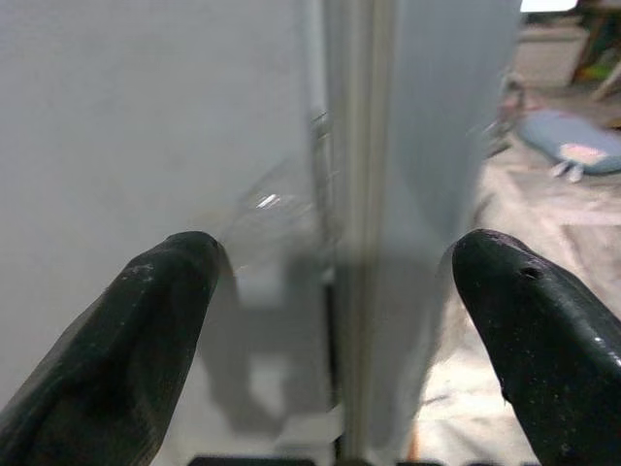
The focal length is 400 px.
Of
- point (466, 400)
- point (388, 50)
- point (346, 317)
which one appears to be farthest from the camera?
point (466, 400)

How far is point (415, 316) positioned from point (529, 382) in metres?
0.076

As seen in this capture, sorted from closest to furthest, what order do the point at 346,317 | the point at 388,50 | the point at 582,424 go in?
the point at 582,424, the point at 388,50, the point at 346,317

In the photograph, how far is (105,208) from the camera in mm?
105

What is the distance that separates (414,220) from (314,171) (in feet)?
0.117

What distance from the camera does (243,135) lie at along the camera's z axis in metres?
0.092

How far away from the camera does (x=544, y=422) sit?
0.220 ft

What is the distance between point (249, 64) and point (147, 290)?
0.049 meters

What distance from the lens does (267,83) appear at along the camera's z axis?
3.33 inches

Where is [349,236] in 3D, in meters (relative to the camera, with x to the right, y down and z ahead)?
(0.010, 0.001, 0.114)

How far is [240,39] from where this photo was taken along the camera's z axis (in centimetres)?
7.8

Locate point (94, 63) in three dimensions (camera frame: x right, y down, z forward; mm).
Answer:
(-48, -37, 85)

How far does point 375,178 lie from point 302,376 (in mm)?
84

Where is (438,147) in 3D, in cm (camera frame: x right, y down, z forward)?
(3.3, -2.2, 10.4)

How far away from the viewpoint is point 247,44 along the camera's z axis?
0.079 m

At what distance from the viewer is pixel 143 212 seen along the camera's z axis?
106mm

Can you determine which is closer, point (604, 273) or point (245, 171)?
point (245, 171)

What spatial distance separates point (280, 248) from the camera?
4.45 inches

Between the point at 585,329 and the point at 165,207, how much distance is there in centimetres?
9.5

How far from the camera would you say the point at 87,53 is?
84 millimetres

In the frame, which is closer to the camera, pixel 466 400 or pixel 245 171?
pixel 245 171

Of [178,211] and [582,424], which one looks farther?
[178,211]

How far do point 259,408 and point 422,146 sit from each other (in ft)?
0.396
